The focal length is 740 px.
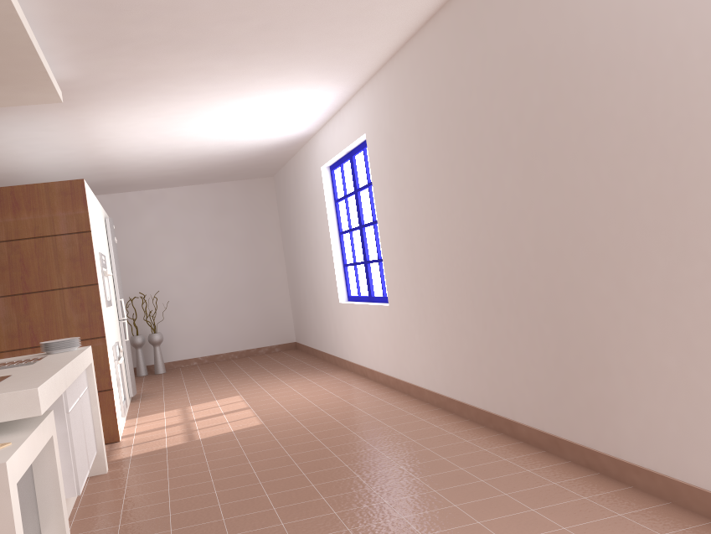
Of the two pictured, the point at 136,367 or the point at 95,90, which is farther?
the point at 136,367

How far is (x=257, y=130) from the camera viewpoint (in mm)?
7173

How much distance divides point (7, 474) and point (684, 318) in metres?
2.32

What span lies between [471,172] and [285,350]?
6766 mm

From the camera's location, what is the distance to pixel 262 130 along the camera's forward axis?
721 cm

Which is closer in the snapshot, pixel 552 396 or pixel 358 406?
pixel 552 396

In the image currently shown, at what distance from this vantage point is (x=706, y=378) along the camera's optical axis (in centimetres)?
265

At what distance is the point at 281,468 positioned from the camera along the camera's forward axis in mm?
4177

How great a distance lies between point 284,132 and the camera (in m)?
7.45

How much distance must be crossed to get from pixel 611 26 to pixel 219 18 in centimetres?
210

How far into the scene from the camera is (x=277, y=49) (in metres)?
4.69

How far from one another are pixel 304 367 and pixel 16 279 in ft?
12.3

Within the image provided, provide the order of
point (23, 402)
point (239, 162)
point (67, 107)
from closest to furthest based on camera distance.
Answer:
point (23, 402) → point (67, 107) → point (239, 162)

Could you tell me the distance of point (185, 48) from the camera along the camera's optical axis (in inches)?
174

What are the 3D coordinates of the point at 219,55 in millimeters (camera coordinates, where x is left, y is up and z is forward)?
(854, 1328, 4658)

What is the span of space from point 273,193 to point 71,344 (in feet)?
21.2

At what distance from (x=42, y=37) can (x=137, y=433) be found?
124 inches

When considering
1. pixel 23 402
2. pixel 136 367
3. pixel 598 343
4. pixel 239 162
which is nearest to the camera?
pixel 23 402

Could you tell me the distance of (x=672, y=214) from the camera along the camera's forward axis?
2703 millimetres

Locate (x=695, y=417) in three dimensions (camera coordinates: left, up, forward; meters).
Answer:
(-1.23, -0.54, 2.73)

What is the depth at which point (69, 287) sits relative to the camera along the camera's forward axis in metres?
5.49

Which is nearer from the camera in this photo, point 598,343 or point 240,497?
point 598,343

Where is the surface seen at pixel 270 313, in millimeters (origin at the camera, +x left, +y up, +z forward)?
(1223, -671, 10596)
